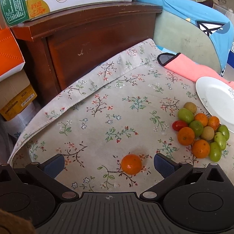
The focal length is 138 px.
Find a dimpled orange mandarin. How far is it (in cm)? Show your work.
Location: (131, 164)
Edges: (120, 165), (142, 163)
Size in pixels = sqrt((142 - 120)^2 + (165 - 163)^2) = 22 px
Real size ≈ 3.0 cm
Depth = focal length * real size / size in pixels = 138 * 3.0 / 22 = 18.8 cm
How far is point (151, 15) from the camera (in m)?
0.37
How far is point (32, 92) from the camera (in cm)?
37.4
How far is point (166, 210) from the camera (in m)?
0.05
